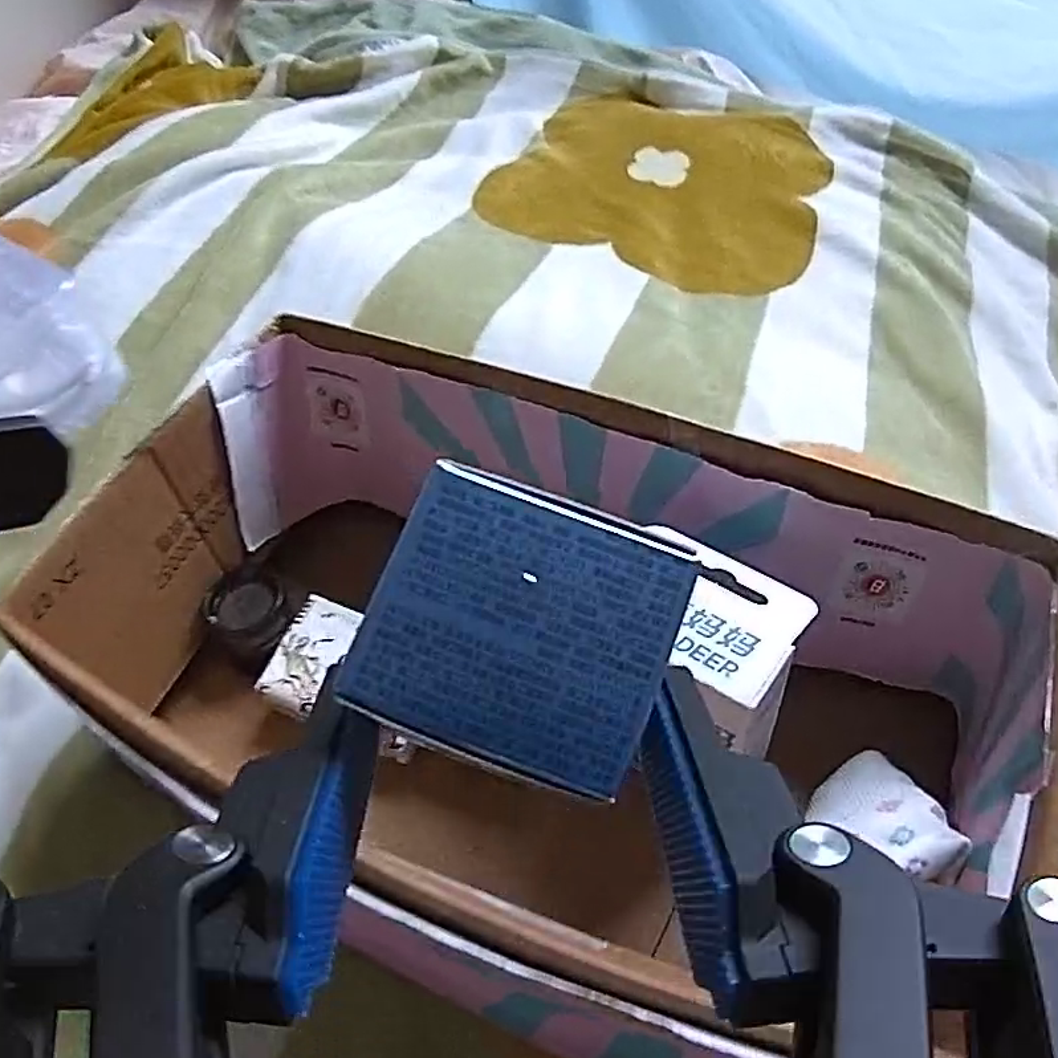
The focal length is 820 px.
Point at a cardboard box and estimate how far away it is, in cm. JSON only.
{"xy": [550, 892], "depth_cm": 25.4}
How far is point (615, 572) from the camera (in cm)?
9.8
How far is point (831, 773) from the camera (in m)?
0.267
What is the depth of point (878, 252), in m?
0.486
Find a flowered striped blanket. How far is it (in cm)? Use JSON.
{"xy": [816, 312], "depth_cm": 45.4}
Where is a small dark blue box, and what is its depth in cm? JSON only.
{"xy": [520, 618], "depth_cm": 9.7}
